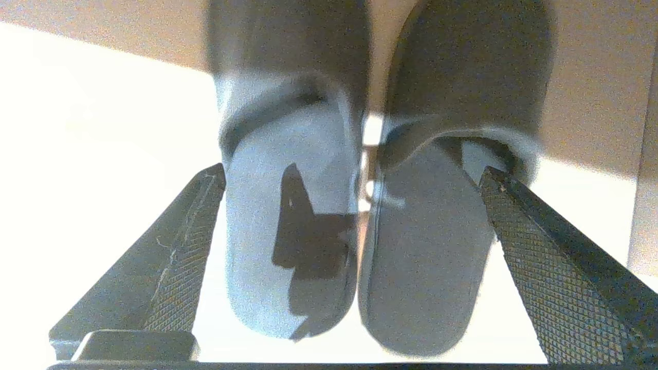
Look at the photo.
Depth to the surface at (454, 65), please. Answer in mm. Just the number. 203
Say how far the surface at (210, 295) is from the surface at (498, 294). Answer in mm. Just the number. 247
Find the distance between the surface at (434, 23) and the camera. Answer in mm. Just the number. 209
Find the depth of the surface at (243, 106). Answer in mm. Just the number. 183
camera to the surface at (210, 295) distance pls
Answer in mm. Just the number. 271
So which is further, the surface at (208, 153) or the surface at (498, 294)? surface at (498, 294)
